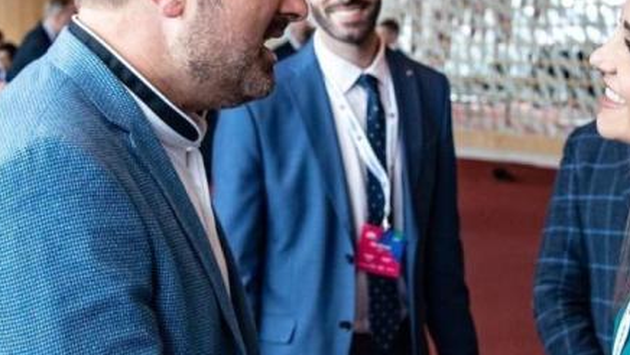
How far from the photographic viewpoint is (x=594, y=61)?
1653 millimetres

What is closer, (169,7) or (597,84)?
(169,7)

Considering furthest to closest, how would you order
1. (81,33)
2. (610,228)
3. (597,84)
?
1. (597,84)
2. (610,228)
3. (81,33)

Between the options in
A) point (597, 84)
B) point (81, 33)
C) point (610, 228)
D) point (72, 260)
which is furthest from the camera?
point (597, 84)

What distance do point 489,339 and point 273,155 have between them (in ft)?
13.3

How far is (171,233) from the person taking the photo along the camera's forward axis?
1.36m

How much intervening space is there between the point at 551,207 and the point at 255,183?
2.06ft

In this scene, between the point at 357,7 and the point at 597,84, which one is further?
the point at 597,84

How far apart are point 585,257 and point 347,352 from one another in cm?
52

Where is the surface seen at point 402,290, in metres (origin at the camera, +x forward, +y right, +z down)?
(2.94, 0.19, 0.25)

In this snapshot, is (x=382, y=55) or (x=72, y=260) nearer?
(x=72, y=260)

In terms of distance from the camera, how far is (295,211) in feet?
9.21

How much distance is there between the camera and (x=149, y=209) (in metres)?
1.34

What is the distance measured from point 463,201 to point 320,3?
9.68 metres

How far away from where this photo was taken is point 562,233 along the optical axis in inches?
107

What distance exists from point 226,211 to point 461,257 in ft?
1.93

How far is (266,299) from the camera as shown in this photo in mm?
2833

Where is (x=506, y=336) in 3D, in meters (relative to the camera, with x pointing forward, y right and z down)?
(6.74, 0.95, 0.80)

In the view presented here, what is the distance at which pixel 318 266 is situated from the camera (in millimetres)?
2788

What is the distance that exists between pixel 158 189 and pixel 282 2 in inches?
10.8

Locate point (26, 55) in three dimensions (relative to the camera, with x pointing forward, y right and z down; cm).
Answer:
(673, -148, -63)

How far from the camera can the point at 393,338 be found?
295 centimetres

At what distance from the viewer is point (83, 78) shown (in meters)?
1.42
